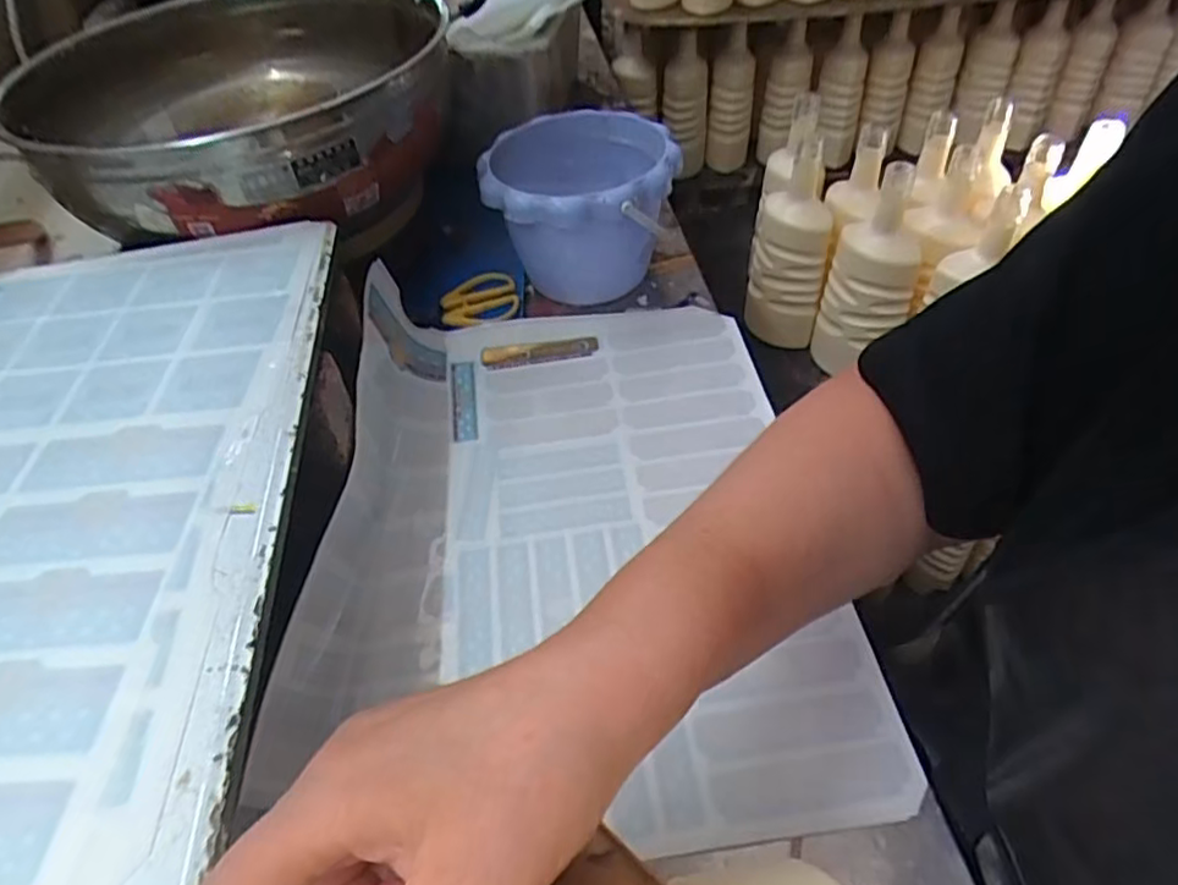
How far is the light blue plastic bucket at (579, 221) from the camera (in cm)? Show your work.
Endpoints: (476, 166), (681, 166)
Actual size ≈ 17.7 cm
Size in pixels = 681 − 476 = 205 px
Focal length ≈ 730 px
Distance = focal length × actual size / size in pixels = 730 × 17.7 / 205 = 63.0 cm
